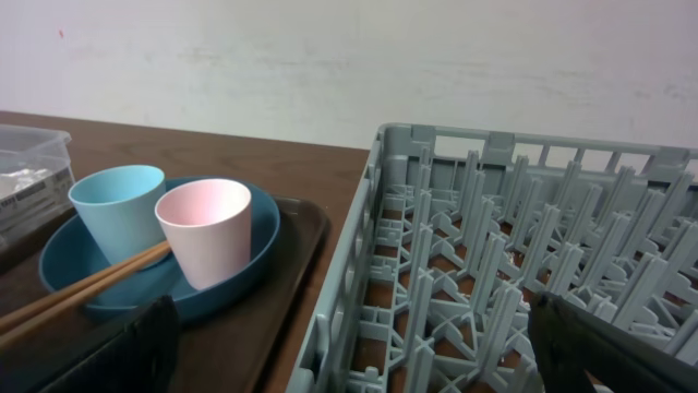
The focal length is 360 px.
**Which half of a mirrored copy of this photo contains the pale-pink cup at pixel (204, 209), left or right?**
right

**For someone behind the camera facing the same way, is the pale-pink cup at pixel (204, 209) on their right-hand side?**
no

